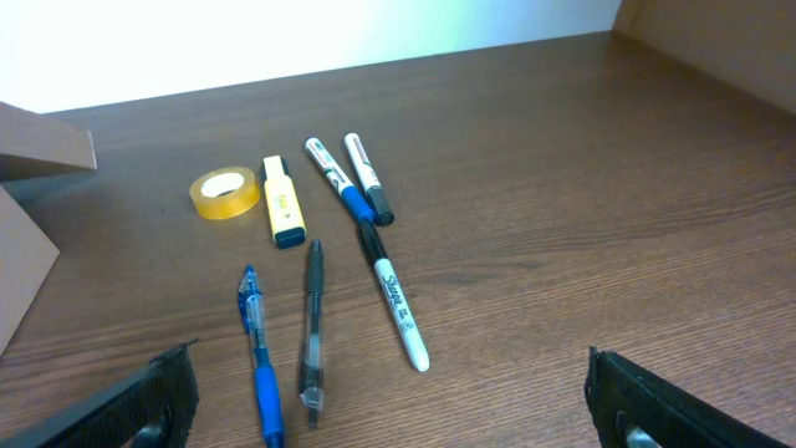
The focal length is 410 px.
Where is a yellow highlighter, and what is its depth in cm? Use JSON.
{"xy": [289, 230], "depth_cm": 31.9}
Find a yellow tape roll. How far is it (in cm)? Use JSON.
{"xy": [225, 192], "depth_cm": 36.2}
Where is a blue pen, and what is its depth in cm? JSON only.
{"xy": [250, 296], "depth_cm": 27.7}
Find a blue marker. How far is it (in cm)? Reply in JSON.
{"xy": [355, 203], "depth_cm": 34.1}
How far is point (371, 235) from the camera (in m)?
0.313
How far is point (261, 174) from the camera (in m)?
0.400
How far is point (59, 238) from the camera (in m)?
0.343
